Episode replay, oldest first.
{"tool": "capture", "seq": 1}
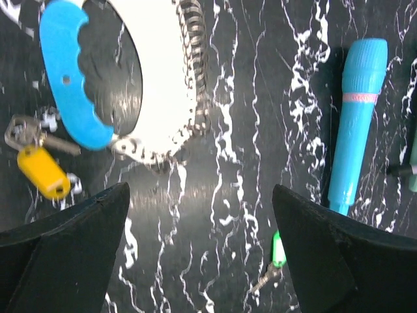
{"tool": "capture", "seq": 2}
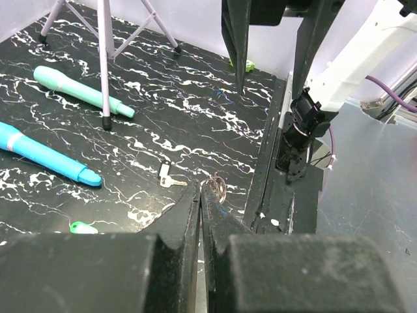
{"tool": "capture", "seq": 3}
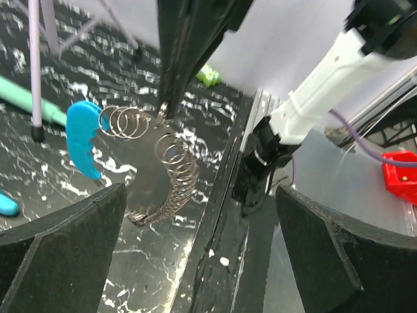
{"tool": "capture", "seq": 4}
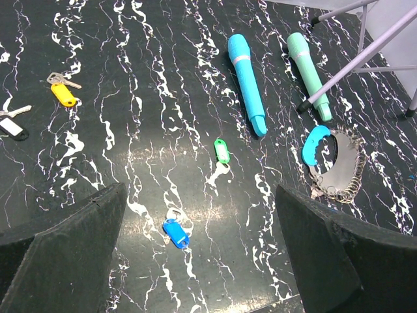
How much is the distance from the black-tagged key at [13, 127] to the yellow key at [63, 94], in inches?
3.4

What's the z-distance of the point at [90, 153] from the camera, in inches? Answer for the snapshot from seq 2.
20.2

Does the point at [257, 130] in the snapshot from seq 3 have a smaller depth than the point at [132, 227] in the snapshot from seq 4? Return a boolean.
false

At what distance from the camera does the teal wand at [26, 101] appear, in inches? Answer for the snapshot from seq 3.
18.1

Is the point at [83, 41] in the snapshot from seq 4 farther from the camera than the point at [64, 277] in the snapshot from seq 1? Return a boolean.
true

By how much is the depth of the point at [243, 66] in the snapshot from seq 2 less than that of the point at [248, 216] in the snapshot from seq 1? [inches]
2.7

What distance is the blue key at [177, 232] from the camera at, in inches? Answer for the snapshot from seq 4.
14.7

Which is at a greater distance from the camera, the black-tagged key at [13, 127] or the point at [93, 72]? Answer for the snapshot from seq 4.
point at [93, 72]

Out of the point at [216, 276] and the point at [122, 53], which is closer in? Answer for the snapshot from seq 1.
point at [122, 53]

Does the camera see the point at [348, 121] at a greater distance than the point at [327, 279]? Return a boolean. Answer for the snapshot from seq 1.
true

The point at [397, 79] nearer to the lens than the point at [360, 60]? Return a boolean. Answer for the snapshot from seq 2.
false

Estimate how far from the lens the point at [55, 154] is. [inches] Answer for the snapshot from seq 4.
14.8

